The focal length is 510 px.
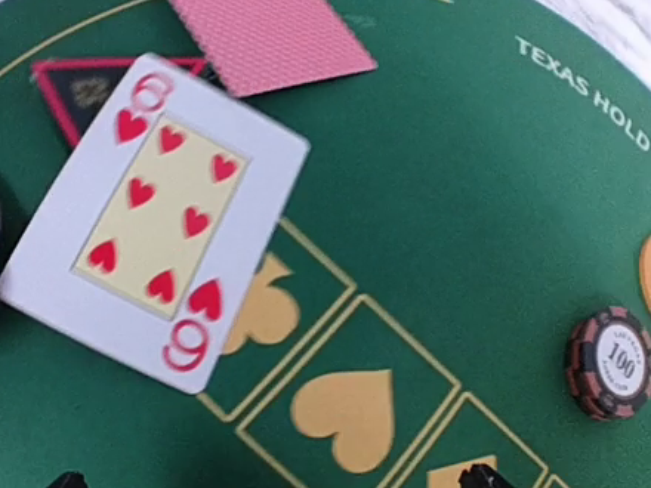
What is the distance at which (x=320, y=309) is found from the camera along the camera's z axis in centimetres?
14.8

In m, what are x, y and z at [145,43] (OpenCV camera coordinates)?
(-0.064, -0.074, 0.168)

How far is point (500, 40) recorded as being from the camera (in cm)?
21.7

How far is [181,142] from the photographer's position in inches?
5.77

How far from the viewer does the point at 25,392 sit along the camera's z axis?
0.118 metres

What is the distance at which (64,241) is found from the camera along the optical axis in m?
0.124

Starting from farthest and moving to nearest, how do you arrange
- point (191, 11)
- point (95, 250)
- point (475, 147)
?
point (475, 147), point (191, 11), point (95, 250)

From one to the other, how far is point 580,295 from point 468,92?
0.299ft

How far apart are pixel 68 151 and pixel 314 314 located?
0.093m

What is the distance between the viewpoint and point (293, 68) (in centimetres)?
17.0

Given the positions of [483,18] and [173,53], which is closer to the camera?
[173,53]

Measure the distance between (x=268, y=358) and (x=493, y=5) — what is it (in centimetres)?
20.1

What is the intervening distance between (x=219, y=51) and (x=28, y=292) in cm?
9.9

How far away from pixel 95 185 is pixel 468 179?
12.6 centimetres

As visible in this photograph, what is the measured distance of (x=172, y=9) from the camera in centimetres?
17.7

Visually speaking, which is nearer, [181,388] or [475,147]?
[181,388]

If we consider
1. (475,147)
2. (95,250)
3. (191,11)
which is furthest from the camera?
(475,147)

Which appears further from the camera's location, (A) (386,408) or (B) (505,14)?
(B) (505,14)

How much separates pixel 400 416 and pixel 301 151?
0.290 feet

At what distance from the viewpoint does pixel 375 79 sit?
0.187 m

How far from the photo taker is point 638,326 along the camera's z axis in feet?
0.546

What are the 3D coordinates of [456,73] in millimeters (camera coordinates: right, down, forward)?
(55, -70, 200)

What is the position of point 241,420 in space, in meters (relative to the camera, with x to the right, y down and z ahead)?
(-0.022, 0.048, 0.131)
